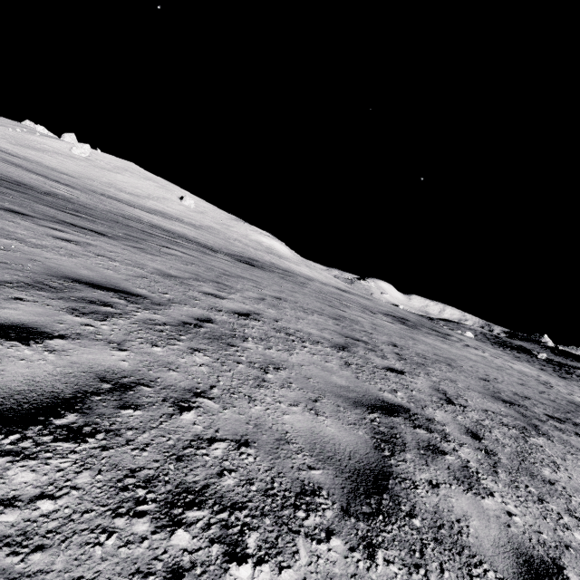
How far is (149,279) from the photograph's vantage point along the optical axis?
5512mm

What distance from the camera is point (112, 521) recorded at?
122 cm

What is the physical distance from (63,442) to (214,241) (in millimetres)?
35858

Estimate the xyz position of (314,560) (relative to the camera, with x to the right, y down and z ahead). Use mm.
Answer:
(115, 1300, 1394)

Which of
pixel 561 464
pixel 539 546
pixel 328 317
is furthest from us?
pixel 328 317

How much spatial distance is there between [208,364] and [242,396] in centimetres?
58

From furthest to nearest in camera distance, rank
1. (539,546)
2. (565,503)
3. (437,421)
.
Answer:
1. (437,421)
2. (565,503)
3. (539,546)

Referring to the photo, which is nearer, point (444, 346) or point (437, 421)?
point (437, 421)

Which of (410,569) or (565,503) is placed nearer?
(410,569)

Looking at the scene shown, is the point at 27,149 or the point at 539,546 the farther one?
the point at 27,149

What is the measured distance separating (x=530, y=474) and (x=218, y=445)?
3.80 metres

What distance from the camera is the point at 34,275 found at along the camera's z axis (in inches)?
140

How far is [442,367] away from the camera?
880 centimetres

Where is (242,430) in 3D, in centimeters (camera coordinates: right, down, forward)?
(-35, 104, 215)

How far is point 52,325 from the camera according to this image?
2561mm

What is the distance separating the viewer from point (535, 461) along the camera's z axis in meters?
3.89

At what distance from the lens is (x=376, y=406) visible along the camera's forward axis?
3.64 m

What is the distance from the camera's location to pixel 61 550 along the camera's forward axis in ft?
3.50

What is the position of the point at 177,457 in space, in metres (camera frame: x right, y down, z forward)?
(-0.65, 0.97, 1.68)

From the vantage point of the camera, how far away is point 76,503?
1.24m

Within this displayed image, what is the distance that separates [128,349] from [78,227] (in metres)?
7.47

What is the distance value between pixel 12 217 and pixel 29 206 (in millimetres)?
3087

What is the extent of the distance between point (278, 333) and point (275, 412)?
2.70 metres
